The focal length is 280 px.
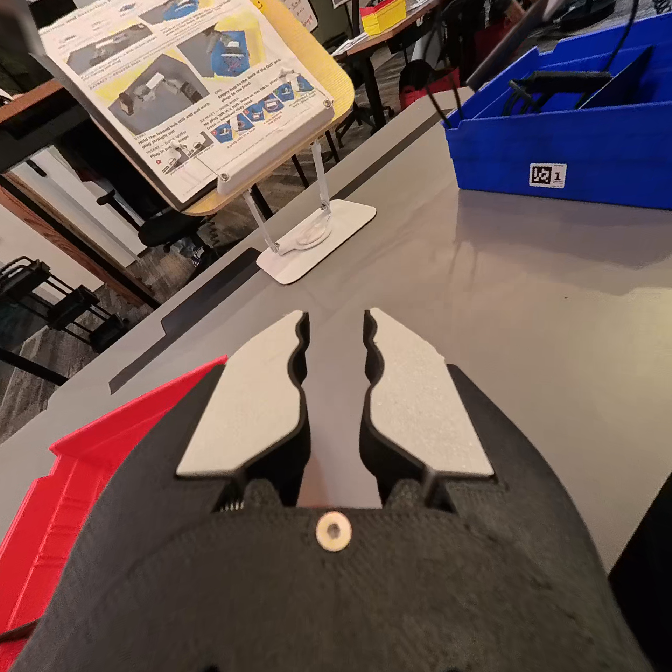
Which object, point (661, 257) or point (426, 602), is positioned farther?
point (661, 257)

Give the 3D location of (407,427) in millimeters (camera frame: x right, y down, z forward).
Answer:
(18, 23, 72)

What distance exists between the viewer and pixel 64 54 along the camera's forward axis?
0.41 metres

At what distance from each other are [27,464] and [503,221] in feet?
2.74

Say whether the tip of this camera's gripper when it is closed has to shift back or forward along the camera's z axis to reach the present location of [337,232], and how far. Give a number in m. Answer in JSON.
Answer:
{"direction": "forward", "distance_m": 0.382}

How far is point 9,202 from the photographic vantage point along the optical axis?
1.83m

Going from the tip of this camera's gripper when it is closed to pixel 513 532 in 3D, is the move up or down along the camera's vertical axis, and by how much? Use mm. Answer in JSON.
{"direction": "down", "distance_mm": 47}

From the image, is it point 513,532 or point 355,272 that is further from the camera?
point 355,272

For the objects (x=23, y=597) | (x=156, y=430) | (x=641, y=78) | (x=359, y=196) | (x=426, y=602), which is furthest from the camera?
(x=359, y=196)

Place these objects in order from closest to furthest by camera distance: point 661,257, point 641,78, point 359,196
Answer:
point 661,257
point 641,78
point 359,196

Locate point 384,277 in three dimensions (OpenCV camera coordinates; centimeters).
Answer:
(6.8, -8.3, 40.0)

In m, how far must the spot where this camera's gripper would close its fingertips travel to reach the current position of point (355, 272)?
0.30

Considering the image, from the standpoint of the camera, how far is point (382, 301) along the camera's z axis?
37.2 centimetres

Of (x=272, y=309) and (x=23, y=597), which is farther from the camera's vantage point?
(x=272, y=309)

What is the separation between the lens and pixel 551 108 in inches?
17.89

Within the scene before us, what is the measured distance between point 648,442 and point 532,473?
8.42 inches

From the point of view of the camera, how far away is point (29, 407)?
2.17 metres

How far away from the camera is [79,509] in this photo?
0.28 meters

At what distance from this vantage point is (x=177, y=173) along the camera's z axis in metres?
0.39

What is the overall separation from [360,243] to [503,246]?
0.703 feet

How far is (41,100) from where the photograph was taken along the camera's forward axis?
1072mm

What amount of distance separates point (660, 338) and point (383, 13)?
2574mm

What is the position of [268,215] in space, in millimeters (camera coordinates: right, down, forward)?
(-505, -909, 2125)

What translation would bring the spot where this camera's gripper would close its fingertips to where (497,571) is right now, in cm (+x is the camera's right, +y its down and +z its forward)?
(2.5, 4.8, -9.8)

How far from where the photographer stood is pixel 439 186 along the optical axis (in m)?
0.49

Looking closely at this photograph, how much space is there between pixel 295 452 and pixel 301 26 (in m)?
0.64

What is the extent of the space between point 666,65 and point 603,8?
3615 mm
